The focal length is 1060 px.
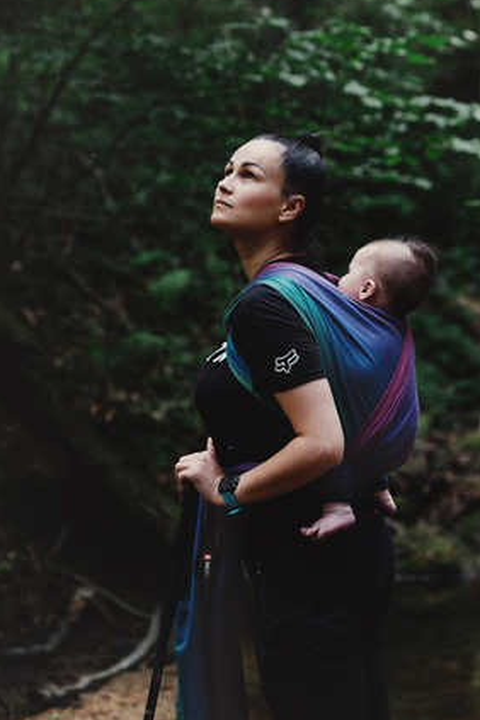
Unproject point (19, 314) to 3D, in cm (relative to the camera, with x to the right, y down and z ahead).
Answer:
(-154, -32, 766)

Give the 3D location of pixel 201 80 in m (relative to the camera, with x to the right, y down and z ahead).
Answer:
(-0.20, -1.53, 5.88)

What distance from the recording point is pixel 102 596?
637cm

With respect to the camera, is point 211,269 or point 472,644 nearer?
point 472,644

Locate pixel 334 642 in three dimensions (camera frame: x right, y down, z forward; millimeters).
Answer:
(226, 678, 2507)

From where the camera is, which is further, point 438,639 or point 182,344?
point 182,344

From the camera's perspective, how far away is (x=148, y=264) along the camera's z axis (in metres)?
8.90

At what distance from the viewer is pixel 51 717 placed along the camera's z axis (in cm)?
512

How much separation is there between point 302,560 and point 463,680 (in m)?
3.59

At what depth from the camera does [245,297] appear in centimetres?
248

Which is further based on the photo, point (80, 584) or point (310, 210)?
point (80, 584)

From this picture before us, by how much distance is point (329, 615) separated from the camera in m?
2.51

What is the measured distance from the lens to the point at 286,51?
5.67 meters

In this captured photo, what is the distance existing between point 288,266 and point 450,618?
494 centimetres

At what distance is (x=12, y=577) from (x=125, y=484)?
947mm

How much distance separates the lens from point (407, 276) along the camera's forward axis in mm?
2723

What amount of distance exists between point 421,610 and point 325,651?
4.84 metres

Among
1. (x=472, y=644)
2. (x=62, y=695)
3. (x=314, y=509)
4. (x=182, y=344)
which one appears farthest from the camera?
(x=182, y=344)

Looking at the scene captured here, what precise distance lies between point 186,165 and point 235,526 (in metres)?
4.26

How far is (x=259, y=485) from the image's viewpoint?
241 centimetres

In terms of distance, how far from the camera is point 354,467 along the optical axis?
2.57 m

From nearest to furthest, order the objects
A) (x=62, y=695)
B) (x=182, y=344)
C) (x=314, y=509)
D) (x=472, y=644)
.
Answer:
(x=314, y=509) → (x=62, y=695) → (x=472, y=644) → (x=182, y=344)

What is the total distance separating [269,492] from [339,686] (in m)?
0.52
